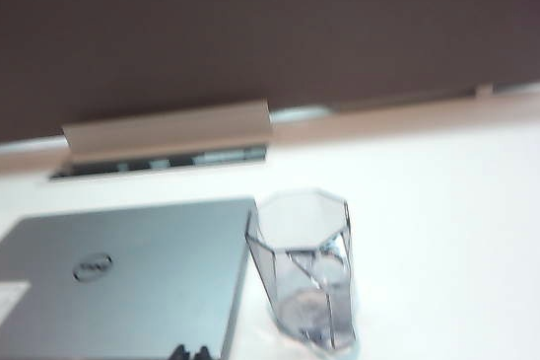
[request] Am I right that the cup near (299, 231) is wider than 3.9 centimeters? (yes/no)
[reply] Yes.
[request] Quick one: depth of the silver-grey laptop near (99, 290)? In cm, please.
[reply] 44.1 centimeters.
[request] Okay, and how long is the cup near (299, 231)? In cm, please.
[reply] 11.9 centimeters.
